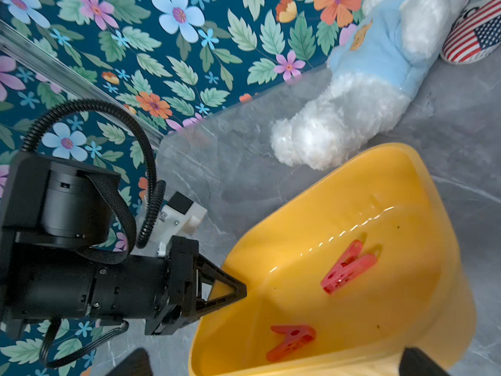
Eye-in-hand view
forward reach from the jaw tips to the yellow box @ <353, 213> (cm):
17.4
forward reach from the jaw tips to the red clothespin @ <350, 267> (cm):
14.5
the yellow box @ <353, 213> lateral displacement from the gripper axis (cm; count left as positive):
-8.6
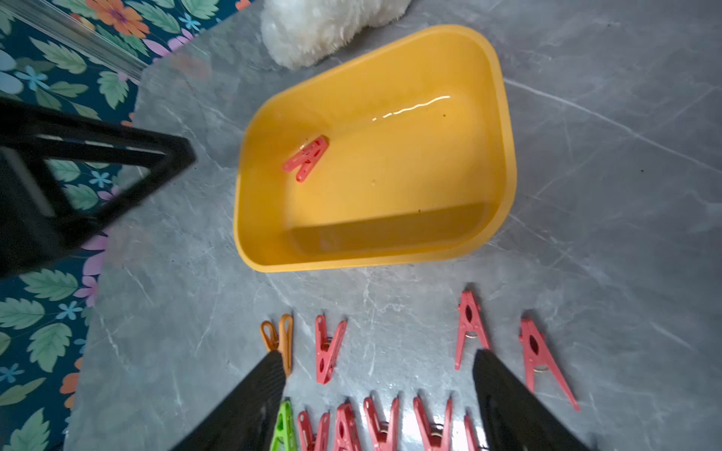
forward reach from the jaw tips to the yellow box @ <404, 194> (cm):
16.5
forward reach from the jaw tips to the red clothespin @ <537, 356> (cm):
5.4
the orange clothespin @ <287, 340> lateral displacement from the gripper axis (cm; count left as positive):
8.7
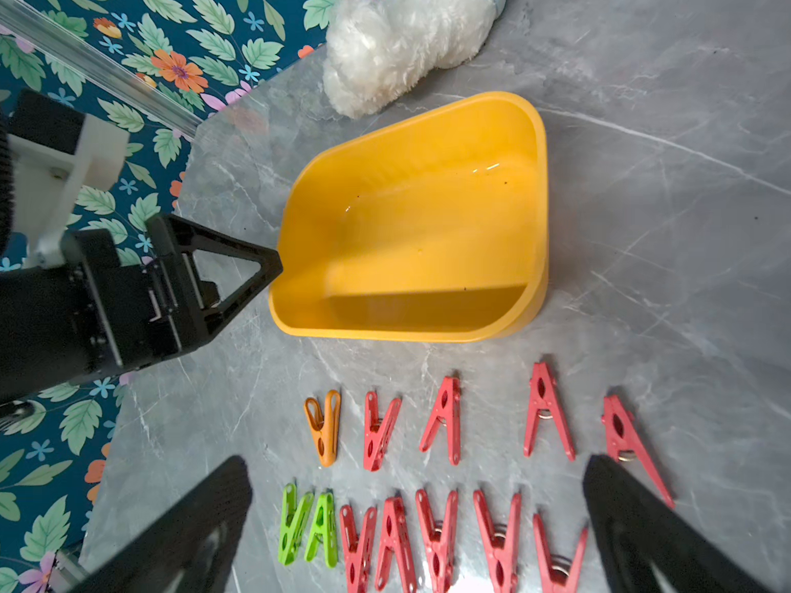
forward reach from the jaw tips to the red clothespin @ <623, 440> (cm):
7.3
forward reach from the jaw tips to the orange clothespin @ <323, 425> (cm):
15.7
the red clothespin @ <623, 440> lateral displacement from the gripper axis (cm; count left as positive):
-12.1
